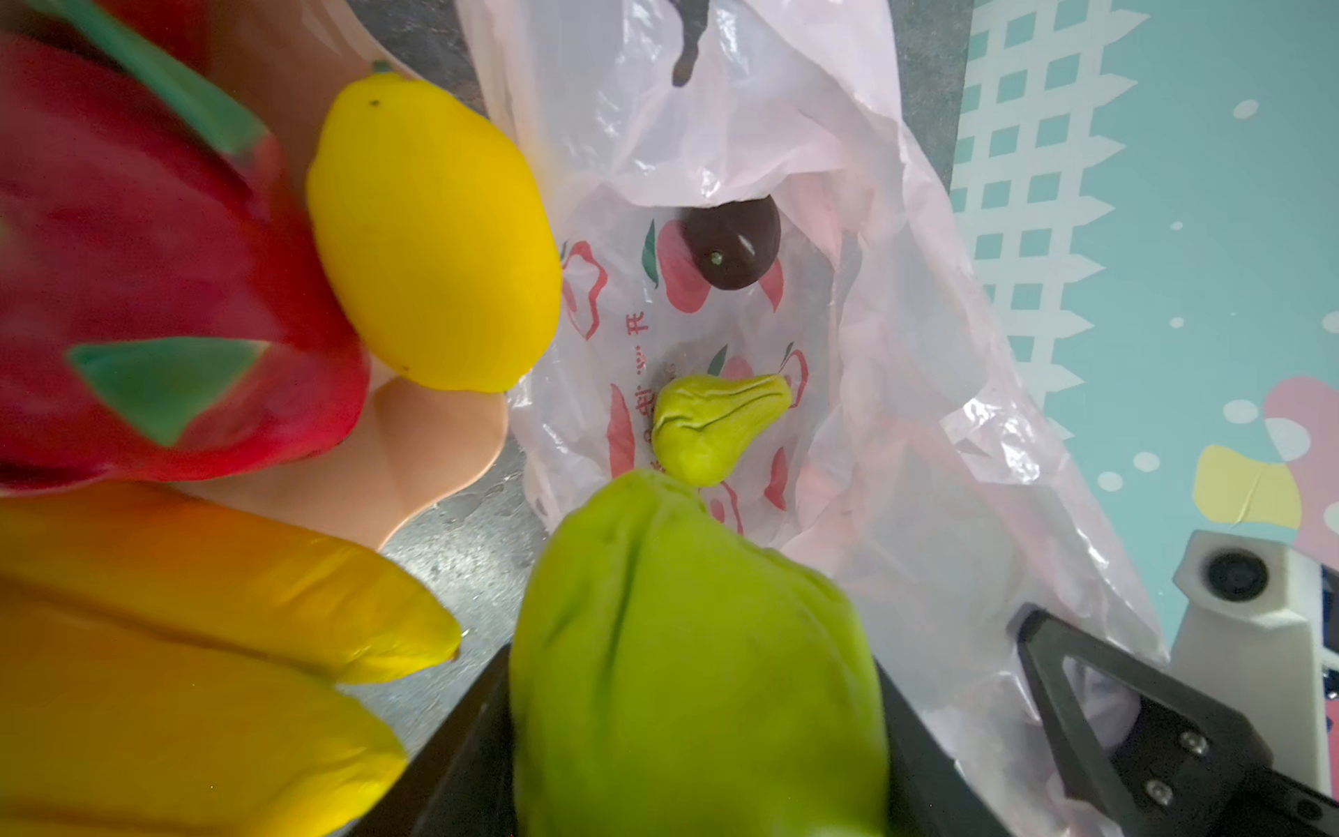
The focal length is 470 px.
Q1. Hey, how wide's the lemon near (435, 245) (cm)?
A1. 5.9cm

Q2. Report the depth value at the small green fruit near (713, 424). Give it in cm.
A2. 29.3cm

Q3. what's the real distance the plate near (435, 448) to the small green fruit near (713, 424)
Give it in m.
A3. 0.162m

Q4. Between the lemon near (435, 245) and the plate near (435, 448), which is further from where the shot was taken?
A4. the plate

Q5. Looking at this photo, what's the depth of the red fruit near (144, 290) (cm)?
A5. 9.7cm

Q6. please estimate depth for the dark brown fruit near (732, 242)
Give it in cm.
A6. 29.4cm

